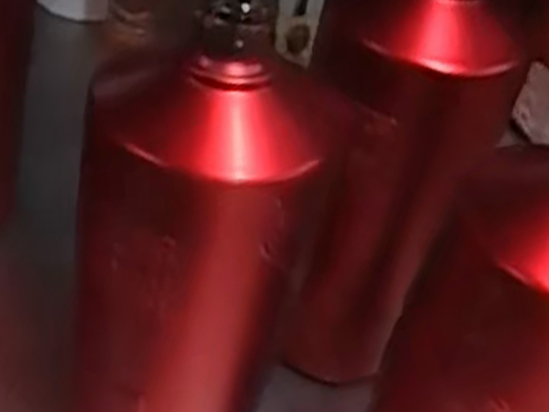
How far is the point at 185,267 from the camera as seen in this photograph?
12.33 inches

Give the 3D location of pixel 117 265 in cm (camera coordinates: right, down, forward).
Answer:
(-5.0, 1.9, 31.9)

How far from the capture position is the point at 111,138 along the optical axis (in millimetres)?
307

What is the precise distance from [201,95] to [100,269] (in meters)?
0.068

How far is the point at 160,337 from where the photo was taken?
33.9 cm

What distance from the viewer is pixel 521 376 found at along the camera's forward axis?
30.2 cm

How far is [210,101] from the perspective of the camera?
30.5 cm

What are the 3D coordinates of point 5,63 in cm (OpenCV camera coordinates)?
(-12.8, -6.8, 47.3)

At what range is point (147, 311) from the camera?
330 mm

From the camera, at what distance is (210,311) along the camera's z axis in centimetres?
33.3

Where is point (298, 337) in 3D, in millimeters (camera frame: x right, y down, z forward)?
(11, 61, 467)

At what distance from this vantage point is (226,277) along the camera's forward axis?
322 mm

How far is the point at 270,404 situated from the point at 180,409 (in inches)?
4.54

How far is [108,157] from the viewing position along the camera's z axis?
11.97 inches
